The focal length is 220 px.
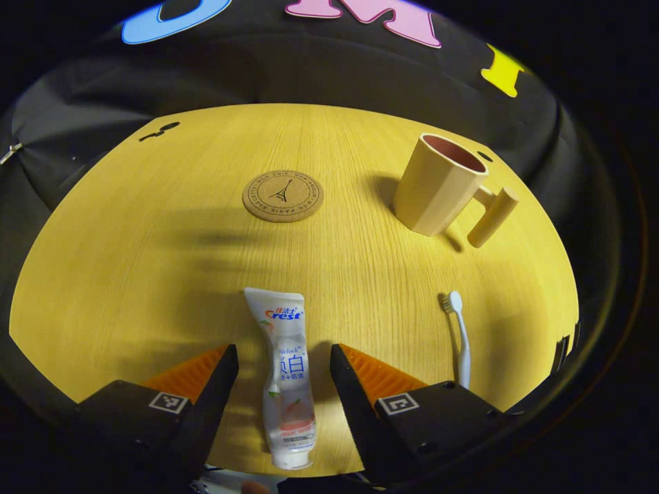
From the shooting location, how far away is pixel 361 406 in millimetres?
78

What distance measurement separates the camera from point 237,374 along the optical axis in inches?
4.70

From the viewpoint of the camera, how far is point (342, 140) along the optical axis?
34.3 centimetres

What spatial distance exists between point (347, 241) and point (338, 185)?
0.09m

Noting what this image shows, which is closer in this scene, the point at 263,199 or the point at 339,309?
the point at 339,309

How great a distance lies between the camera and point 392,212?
0.25 meters

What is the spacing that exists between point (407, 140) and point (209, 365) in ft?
1.68

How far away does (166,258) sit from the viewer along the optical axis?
0.16 metres

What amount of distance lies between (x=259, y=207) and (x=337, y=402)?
21.4 centimetres

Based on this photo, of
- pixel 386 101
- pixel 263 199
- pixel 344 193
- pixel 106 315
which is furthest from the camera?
pixel 386 101

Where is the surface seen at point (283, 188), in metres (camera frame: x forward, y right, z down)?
(0.241, -0.050, -0.077)

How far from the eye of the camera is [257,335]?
0.14m

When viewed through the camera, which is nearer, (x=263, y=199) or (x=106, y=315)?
(x=106, y=315)

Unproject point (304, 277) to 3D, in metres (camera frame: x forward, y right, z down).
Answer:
(0.179, -0.020, 0.029)

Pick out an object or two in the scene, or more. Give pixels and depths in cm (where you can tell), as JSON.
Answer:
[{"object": "cup", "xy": [441, 184], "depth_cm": 16.8}, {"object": "yellow wooden desktop", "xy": [136, 274], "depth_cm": 14.4}, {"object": "round cork coaster", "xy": [282, 196], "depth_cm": 23.1}, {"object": "toothbrush", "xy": [465, 361]}]

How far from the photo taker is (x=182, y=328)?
0.13 meters

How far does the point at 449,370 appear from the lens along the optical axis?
0.481 ft

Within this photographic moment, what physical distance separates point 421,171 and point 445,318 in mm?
151
